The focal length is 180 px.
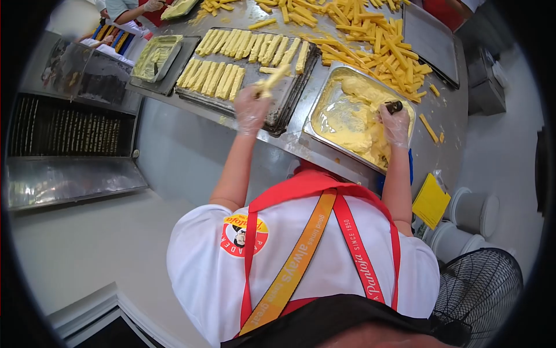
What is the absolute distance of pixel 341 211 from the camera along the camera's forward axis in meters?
0.25

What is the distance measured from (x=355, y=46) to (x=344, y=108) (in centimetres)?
26.6

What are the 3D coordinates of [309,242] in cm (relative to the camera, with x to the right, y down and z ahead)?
(4.0, 8.9, 20.8)

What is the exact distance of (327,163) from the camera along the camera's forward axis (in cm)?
54.5

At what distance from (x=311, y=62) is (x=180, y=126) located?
4.493 ft

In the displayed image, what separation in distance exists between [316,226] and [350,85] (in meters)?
0.46

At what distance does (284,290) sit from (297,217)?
0.11 meters

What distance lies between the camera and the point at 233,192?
42.1 centimetres

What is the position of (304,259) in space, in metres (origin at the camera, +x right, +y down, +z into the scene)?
(0.031, 0.101, 0.186)

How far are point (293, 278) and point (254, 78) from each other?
0.56 metres

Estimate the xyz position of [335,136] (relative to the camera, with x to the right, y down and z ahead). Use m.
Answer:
(0.177, -0.105, 0.518)

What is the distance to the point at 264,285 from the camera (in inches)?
6.02

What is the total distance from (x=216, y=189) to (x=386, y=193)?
1.384ft

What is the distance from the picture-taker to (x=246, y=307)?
0.438ft

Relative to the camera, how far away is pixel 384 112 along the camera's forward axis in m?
0.36

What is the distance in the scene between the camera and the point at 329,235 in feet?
0.72

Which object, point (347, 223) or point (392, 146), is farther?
point (392, 146)

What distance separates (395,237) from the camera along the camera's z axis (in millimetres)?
216

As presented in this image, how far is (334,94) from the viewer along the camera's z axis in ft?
1.70
